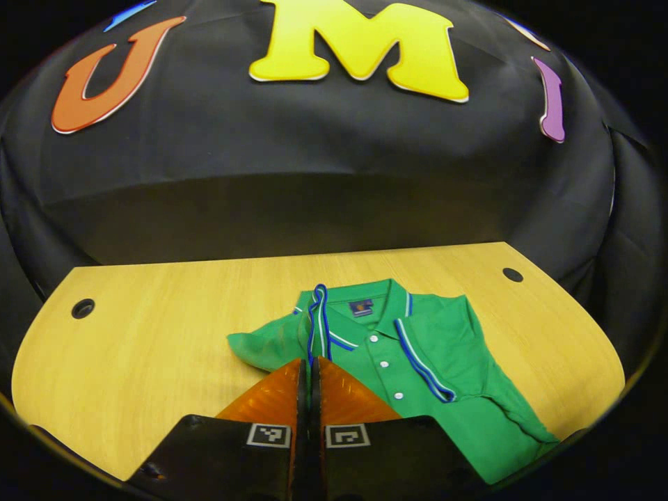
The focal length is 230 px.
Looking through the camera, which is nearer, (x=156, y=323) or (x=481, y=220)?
(x=156, y=323)

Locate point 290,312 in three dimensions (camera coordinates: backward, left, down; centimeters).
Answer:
(-27.0, 5.4, 9.1)

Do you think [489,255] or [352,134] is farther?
[489,255]

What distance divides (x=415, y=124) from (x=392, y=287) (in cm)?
26.7

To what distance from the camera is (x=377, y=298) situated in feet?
0.957

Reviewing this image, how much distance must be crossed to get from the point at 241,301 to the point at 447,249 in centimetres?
42.0

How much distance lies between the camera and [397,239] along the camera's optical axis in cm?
39.2

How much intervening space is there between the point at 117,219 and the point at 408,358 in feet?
1.506

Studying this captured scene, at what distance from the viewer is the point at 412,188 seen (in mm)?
324

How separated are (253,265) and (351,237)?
16.7 cm

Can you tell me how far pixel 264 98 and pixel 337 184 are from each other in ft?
0.530

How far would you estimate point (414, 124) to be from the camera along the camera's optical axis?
0.256 metres

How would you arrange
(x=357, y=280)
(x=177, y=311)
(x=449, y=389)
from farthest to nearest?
(x=357, y=280), (x=177, y=311), (x=449, y=389)

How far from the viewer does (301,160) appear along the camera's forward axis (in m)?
0.258

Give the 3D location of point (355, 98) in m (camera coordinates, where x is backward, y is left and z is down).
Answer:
(-0.219, -0.035, -0.217)

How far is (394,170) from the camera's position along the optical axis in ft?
0.973

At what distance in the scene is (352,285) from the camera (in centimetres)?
31.1

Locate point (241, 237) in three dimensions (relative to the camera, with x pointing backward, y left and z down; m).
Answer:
(-0.312, 0.137, -0.022)

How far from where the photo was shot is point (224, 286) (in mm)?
297

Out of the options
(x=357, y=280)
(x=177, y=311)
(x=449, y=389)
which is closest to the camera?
(x=449, y=389)

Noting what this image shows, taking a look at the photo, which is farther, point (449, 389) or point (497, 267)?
point (497, 267)

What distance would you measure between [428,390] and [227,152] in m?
0.380

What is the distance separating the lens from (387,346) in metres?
0.223
